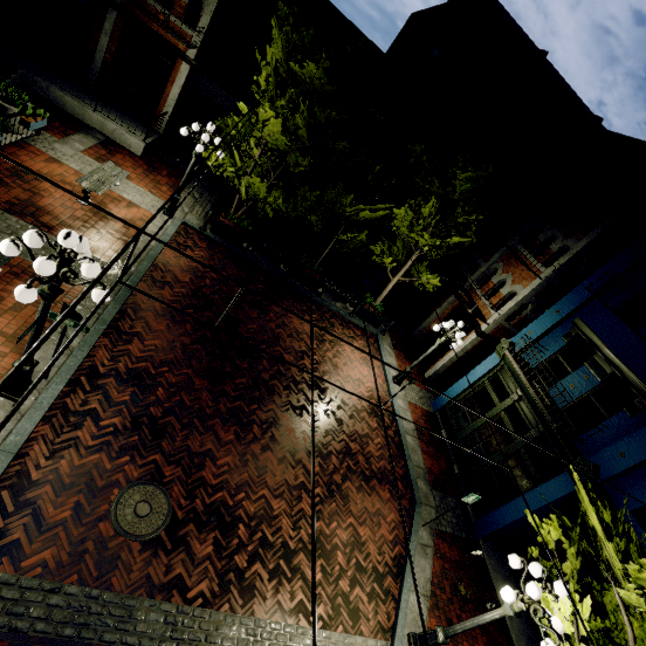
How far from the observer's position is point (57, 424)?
699 cm

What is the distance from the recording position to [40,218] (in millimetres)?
10028

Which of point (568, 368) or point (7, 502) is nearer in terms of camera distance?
point (7, 502)

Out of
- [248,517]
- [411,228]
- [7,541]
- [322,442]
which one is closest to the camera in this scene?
[7,541]

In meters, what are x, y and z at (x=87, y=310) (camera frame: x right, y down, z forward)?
(-5.55, -0.29, 8.88)

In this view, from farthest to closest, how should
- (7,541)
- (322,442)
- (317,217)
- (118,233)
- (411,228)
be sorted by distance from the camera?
1. (317,217)
2. (411,228)
3. (118,233)
4. (322,442)
5. (7,541)

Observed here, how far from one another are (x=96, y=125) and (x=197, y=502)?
597 inches

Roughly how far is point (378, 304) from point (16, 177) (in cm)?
1382

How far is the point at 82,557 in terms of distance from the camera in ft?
19.4

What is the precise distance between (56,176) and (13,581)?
1102 centimetres

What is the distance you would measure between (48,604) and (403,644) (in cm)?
670

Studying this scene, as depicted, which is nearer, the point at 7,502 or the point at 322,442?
the point at 7,502

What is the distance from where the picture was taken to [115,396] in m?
8.01

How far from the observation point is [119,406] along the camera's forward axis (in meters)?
7.92

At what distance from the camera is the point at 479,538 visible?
11.6 meters

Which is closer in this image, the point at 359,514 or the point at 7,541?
the point at 7,541

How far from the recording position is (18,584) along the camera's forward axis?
17.3ft

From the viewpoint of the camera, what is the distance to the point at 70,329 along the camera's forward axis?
8292 millimetres

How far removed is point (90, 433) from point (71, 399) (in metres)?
0.82

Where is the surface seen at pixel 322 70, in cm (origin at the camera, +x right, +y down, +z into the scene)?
(-1, -735, 1085)

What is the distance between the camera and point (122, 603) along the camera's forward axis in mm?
5805

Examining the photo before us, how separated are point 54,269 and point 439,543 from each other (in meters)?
11.2

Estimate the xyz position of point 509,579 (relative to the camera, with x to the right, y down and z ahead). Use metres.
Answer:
(5.57, 7.66, 11.17)
